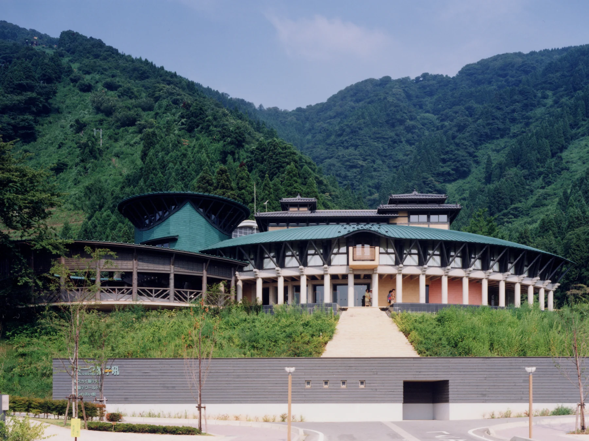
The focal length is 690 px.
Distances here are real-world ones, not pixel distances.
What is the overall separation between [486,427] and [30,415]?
56.1ft

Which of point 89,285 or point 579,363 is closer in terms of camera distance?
point 579,363

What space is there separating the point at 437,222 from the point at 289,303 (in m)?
16.0

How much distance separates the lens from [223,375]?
28.9 meters

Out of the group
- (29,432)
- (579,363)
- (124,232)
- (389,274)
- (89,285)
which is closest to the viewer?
(29,432)

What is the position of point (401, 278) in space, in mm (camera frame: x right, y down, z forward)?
(7217, 3878, 46125)

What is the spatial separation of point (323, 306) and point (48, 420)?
1796 centimetres

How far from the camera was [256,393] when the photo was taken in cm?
2869

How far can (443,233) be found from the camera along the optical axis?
4631cm

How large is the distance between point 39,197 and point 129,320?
8.35 metres

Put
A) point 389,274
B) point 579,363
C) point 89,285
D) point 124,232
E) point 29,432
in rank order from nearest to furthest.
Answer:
point 29,432 < point 579,363 < point 89,285 < point 389,274 < point 124,232

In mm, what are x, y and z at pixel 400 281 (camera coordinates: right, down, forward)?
(6965, 4006, 45344)

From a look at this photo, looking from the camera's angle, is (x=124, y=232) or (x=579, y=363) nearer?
(x=579, y=363)

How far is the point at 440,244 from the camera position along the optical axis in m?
46.4

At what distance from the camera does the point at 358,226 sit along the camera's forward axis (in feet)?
148

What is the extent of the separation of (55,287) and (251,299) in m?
15.8

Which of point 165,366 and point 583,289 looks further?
point 583,289

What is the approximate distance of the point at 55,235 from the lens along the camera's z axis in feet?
130

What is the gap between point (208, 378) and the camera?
28.9 meters

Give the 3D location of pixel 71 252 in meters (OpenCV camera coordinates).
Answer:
(-12.37, 1.75, 38.16)

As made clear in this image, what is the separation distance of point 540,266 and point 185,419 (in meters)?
32.6

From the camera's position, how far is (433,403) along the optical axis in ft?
100.0

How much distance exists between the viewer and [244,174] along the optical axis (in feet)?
262
